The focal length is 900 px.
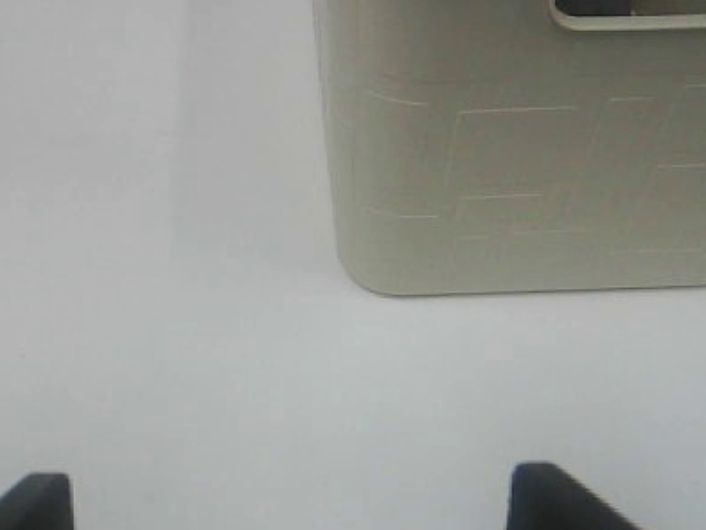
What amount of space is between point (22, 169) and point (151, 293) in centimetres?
12.6

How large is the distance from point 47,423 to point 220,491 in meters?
0.09

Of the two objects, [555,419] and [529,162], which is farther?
[555,419]

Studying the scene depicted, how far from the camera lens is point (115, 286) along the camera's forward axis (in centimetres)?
46.3

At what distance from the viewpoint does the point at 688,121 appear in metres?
0.38

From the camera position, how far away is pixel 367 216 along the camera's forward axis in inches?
16.63

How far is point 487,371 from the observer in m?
0.44

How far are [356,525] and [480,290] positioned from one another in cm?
14.5

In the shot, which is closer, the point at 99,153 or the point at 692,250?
the point at 692,250

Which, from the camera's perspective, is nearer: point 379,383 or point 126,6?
point 379,383

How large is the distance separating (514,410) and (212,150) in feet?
0.78

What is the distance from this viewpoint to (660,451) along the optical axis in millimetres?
420

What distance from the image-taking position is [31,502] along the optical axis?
10.1cm

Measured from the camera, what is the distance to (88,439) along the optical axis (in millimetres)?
402

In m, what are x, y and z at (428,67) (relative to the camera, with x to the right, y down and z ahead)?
(0.028, -0.074, 0.346)

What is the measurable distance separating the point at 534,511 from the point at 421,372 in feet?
1.09

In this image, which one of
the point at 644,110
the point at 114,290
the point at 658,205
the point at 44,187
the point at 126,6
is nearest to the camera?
the point at 644,110

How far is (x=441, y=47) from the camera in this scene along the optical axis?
339mm

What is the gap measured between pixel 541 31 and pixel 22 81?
0.37m

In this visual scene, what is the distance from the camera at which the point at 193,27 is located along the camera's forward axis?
0.62 meters

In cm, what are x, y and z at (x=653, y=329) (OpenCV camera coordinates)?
(15.1, 3.3, 46.9)

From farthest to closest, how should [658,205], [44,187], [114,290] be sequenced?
[44,187], [114,290], [658,205]

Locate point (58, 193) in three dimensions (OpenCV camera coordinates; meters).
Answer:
(-0.169, -0.041, 0.506)
